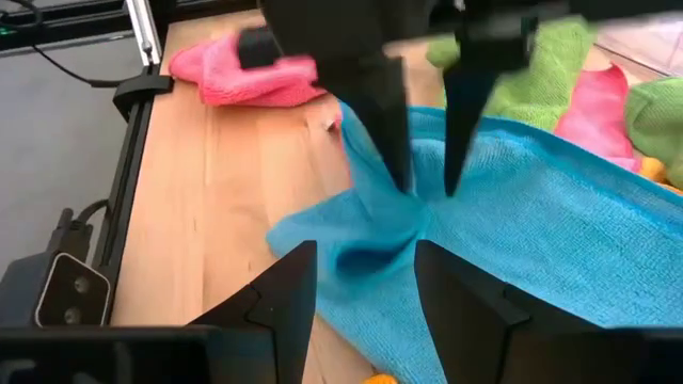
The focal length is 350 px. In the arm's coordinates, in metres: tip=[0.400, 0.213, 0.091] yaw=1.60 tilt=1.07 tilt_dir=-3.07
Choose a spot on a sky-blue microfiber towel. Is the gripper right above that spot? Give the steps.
Sky-blue microfiber towel: pixel (555, 213)
Spot straight below the gripper: (375, 345)
Offset right in the image ≈ 0.110 m
Offset up in the image ≈ 0.065 m
Image right, in the arm's axes = (cos(yaw), sin(yaw)) = (cos(1.60), sin(1.60)) = (-0.029, 1.000)
Image up, in the arm's axes = (-sin(yaw), cos(yaw)) = (-1.000, -0.029)
Move = offset right * image right + offset up * image up = 0.110 * (-0.029, 1.000) + 0.065 * (-1.000, -0.029) = (-0.068, 0.108) m
New position = tip + move = (0.400, 0.213) + (-0.068, 0.108) = (0.332, 0.321) m
Length of the move = sqrt((-0.068)^2 + 0.108^2) = 0.128 m
Lined up (within 0.02 m)? 0.128 >= 0.02, so no
